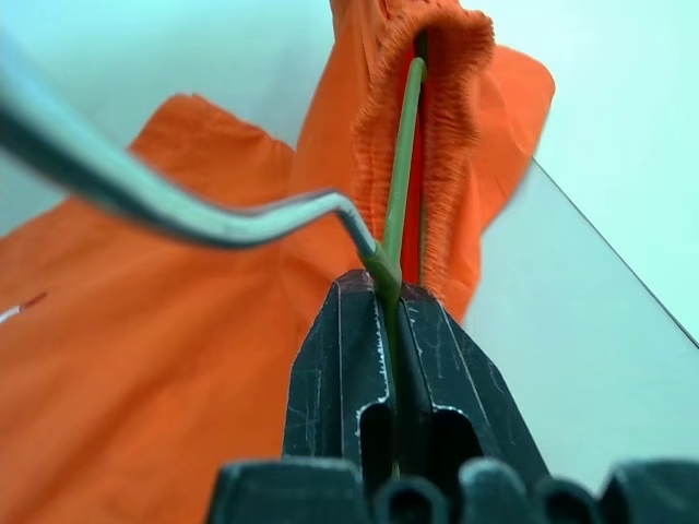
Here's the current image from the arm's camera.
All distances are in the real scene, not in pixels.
<question>Distance from pixel (224, 284) to pixel (144, 328)?</question>
<answer>0.046 m.</answer>
<question>How far back from the lens is pixel (144, 328)?</question>
<answer>0.221 m.</answer>
<question>Length of the straight line joining pixel (476, 394) and pixel (138, 481)?</question>
<answer>0.185 m.</answer>
<question>I'd like to know which is nearer the camera: pixel (138, 481) or pixel (71, 262).</question>
<answer>Pixel (138, 481).</answer>
<question>So is pixel (476, 394) further from the camera than 0.034 m, would you say?</question>
<answer>Yes.</answer>
<question>What's the camera's distance to pixel (460, 79)?</question>
<answer>0.120 m.</answer>
<question>For this image, determine the depth of pixel (474, 38).</question>
<answer>0.119 m.</answer>
<question>Tell me how far it is between pixel (71, 262) and pixel (460, 79).</question>
<answer>0.220 m.</answer>
